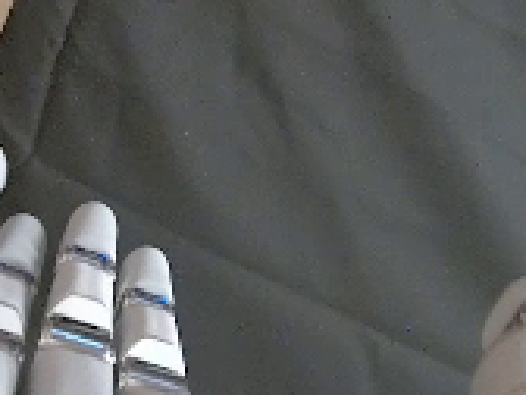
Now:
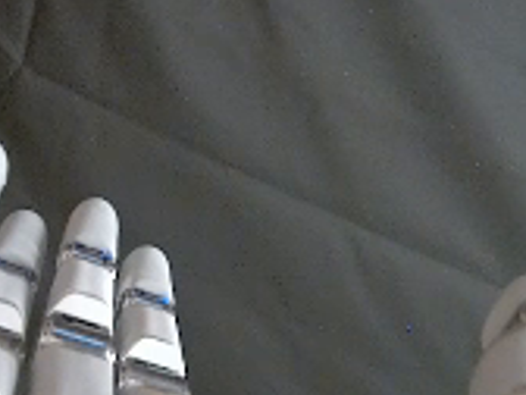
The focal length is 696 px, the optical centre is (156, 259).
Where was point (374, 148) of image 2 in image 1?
[392, 252]
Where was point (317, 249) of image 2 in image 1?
[331, 354]
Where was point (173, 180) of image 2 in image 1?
[186, 280]
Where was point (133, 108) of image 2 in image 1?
[142, 203]
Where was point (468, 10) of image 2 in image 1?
[490, 116]
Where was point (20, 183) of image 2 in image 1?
hidden
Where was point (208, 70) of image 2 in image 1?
[221, 167]
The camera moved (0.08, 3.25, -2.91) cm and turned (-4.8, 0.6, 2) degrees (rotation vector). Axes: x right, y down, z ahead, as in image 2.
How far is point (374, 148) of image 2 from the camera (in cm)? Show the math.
In image 1: (392, 252)
Lens distortion: small, but non-square pixels can throw off triangulation
Estimated depth ~ 70.0 cm
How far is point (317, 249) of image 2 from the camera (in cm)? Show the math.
In image 1: (331, 354)
Lens distortion: small, but non-square pixels can throw off triangulation
Estimated depth ~ 71.5 cm
